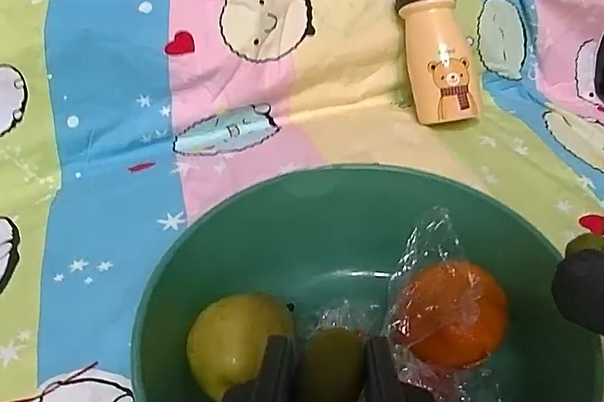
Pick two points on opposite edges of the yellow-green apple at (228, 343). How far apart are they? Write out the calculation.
Real size: about 5.7 cm
Endpoints: (189, 368), (286, 308)
Size in the image = sqrt((286 - 189)^2 + (368 - 308)^2) = 114 px
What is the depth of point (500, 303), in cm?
22.2
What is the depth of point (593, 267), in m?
0.092
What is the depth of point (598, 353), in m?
0.163
